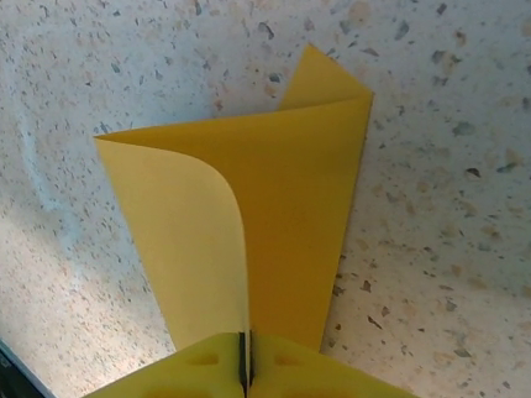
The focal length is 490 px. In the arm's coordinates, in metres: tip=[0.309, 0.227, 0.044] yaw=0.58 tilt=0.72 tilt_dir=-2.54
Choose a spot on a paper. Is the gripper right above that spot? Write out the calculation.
Paper: pixel (216, 188)
Going straight down, the gripper lands at: (333, 283)
Offset right in the image ~ -0.034 m
Offset up in the image ~ 0.015 m
Image right, in the arm's axes = (cos(yaw), sin(yaw)) = (cos(0.58), sin(0.58)) = (0.836, 0.548)
Image up, in the arm's axes = (-sin(yaw), cos(yaw)) = (-0.548, 0.836)
Move = offset right * image right + offset up * image up = -0.034 * (0.836, 0.548) + 0.015 * (-0.548, 0.836) = (-0.037, -0.006) m
New position = tip + move = (0.309, 0.227) + (-0.037, -0.006) = (0.272, 0.221) m
Distance to move = sqrt((-0.037)**2 + (-0.006)**2) = 0.037 m
Lined up (within 0.02 m)? 0.037 >= 0.02, so no
